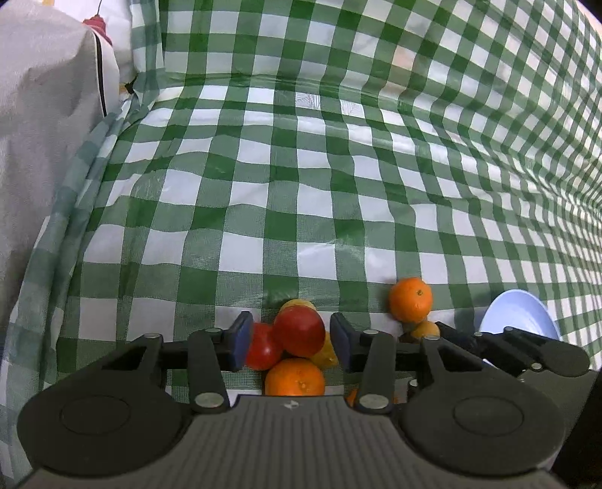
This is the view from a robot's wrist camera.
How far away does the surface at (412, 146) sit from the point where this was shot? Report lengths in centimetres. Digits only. 33.1
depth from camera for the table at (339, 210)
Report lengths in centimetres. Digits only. 25.7
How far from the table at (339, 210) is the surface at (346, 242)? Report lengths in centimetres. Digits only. 3.3
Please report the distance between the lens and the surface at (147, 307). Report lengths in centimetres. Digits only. 17.5
